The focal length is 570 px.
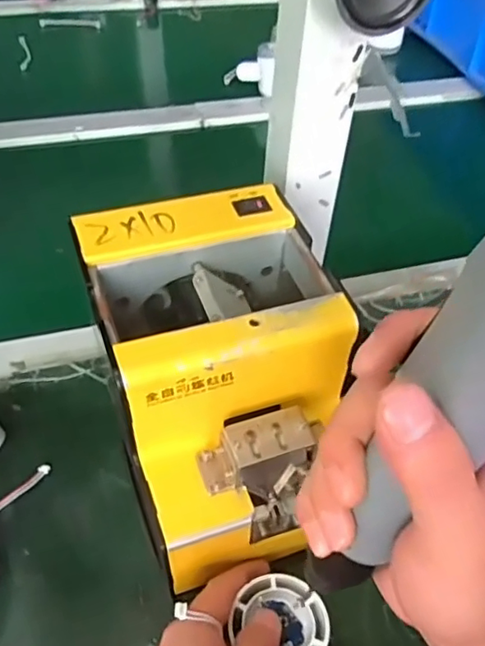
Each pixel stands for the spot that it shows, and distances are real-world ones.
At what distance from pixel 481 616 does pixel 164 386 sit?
16.5cm

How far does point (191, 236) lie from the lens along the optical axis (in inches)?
13.10

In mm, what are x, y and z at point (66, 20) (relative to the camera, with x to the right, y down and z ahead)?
(-254, -435, 926)

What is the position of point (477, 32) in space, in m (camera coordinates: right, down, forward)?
(0.310, -0.376, 0.807)

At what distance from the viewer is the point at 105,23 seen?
108.7cm

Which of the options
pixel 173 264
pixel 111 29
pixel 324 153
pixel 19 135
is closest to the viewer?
pixel 173 264

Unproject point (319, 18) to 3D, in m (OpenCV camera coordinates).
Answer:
(0.041, -0.157, 0.327)

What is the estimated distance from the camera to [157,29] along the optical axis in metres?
0.967

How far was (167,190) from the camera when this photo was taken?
114.1 cm

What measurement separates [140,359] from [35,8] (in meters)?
0.840

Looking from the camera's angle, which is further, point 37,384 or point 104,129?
point 104,129

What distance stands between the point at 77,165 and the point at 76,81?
0.583ft

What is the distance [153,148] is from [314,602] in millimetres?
968

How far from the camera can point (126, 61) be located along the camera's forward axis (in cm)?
112.4

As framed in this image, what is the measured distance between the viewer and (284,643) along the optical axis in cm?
28.0

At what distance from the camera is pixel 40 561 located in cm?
33.4

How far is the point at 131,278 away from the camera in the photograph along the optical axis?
32.3 cm

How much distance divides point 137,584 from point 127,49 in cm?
101.7

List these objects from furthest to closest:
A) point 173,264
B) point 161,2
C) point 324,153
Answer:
point 161,2, point 324,153, point 173,264

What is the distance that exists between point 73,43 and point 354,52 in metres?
0.940

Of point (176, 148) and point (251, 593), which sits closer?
point (251, 593)

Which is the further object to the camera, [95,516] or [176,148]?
[176,148]

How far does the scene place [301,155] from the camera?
384 mm
